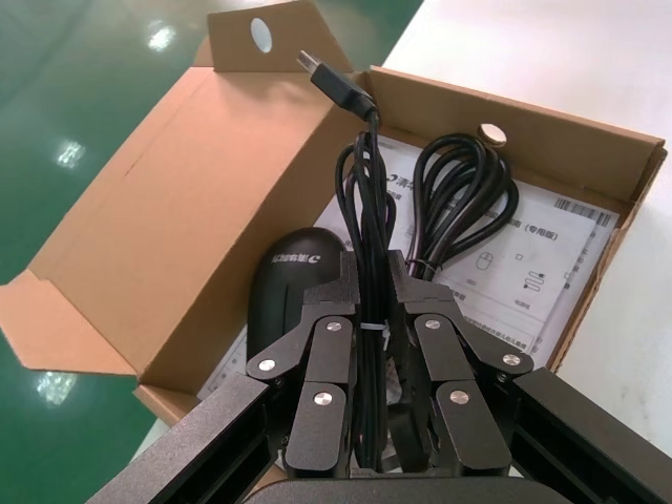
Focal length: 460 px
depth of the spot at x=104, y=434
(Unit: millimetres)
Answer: 284 millimetres
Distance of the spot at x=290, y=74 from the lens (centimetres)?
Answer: 30.9 centimetres
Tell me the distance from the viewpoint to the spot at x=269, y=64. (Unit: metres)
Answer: 0.317 metres
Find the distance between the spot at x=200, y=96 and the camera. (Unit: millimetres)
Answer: 346 millimetres
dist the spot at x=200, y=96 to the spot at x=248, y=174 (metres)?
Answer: 0.109 metres
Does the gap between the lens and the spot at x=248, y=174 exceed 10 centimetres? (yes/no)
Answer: yes
